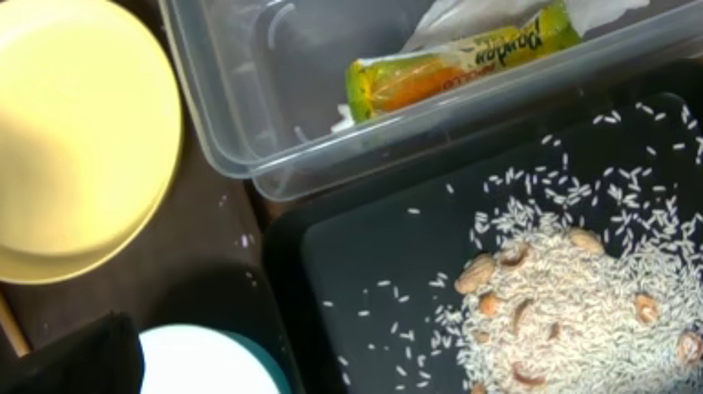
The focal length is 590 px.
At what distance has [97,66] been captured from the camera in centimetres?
40.5

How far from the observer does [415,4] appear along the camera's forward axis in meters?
0.358

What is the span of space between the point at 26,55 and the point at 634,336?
1.385 ft

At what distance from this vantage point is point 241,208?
0.380 m

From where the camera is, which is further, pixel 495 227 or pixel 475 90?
pixel 495 227

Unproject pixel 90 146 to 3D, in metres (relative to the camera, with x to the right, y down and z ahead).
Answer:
(-0.167, -0.033, 0.404)

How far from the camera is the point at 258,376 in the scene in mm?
363

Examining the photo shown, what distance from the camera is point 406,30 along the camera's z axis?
1.177 feet

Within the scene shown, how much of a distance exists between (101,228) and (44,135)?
0.075m

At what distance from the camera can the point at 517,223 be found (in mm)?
337

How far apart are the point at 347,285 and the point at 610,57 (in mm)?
197

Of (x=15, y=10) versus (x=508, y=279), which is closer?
(x=508, y=279)

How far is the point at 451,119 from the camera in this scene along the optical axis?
0.332m

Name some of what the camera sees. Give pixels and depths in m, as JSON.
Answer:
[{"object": "yellow plate", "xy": [44, 135], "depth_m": 0.412}, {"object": "wrapper", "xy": [468, 64], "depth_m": 0.316}, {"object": "black tray", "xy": [378, 263], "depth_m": 0.356}]

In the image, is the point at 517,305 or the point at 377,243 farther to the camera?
the point at 377,243

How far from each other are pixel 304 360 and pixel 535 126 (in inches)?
7.56

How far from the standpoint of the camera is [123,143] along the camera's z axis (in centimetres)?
39.8

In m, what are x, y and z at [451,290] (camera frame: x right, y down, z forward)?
(0.059, 0.054, 0.344)
